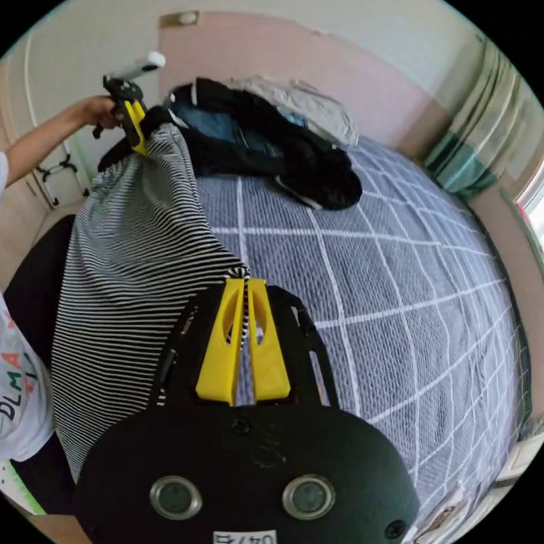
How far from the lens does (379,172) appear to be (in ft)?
1.98

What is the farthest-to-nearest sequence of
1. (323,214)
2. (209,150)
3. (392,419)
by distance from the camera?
(323,214) > (209,150) > (392,419)

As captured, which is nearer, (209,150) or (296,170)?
(209,150)

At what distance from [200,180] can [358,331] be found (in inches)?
15.98

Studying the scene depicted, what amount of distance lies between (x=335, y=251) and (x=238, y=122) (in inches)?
14.88

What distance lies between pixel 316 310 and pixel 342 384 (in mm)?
116

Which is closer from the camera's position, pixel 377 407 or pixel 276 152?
pixel 377 407

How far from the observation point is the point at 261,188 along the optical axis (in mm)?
377

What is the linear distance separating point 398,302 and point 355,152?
64.7 cm

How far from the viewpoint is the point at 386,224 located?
426 millimetres

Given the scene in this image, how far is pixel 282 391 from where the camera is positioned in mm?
58

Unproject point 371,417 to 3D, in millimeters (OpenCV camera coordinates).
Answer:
(159, 217, 213)

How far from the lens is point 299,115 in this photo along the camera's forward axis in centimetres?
47.8

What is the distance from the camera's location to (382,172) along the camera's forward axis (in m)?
0.61

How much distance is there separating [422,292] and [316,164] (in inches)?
14.71

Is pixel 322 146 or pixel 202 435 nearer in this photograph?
pixel 202 435

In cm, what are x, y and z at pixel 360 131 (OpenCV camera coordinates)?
(51.6, -78.9, 83.9)

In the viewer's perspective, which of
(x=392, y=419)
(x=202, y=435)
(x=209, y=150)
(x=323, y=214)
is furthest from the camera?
(x=323, y=214)

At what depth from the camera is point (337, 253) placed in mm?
336

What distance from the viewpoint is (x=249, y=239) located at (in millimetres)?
305

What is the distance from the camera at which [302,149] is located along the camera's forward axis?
1.243ft

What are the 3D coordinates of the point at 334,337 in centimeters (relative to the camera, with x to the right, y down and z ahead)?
(9.5, 9.5, 26.2)

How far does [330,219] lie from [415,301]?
0.25m
